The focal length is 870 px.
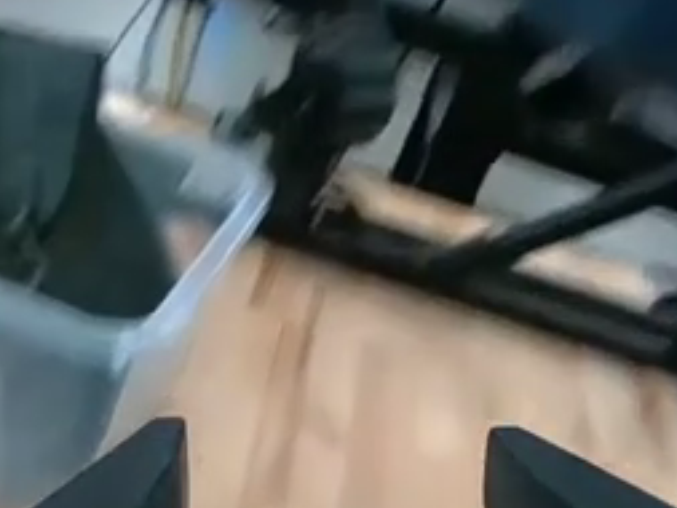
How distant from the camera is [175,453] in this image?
92 millimetres

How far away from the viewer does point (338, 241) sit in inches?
28.64

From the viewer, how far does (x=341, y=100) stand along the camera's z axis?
2.071 ft

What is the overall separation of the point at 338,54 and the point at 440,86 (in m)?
0.426

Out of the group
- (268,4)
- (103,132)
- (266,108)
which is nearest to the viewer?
(103,132)

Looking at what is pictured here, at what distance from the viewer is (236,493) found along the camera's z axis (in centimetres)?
48.4

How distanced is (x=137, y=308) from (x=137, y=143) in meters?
0.100

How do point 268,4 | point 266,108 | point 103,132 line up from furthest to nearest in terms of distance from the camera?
point 268,4, point 266,108, point 103,132

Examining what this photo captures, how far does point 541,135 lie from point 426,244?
343 mm

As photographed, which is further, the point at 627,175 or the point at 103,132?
the point at 627,175

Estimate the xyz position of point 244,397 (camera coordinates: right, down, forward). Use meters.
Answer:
(-0.062, 0.093, 0.557)

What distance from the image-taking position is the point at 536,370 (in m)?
0.694

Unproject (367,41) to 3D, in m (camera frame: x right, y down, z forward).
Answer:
(0.019, -0.152, 0.638)

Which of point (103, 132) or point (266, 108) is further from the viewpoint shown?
point (266, 108)

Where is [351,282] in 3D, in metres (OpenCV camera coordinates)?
(0.009, 0.024, 0.723)

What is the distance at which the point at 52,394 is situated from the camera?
364 mm

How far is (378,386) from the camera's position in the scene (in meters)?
0.611

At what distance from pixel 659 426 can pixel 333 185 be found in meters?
0.324

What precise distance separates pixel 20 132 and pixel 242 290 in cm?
25.2

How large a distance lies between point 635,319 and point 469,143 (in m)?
0.344

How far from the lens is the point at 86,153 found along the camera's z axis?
45.2 cm

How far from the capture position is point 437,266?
2.375ft
